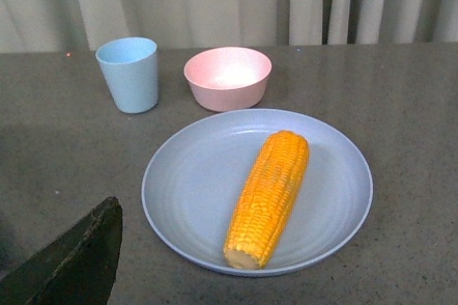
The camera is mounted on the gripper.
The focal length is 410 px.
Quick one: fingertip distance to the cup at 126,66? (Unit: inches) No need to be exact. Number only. 17
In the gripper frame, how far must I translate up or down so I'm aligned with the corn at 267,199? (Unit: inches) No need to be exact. 7 down
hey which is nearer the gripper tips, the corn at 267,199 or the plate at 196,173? corn
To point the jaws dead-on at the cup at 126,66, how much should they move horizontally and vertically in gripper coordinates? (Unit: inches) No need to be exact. 7 left, then 5 down
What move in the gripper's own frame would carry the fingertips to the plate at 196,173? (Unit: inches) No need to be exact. 3 left, then 8 down, then 11 forward
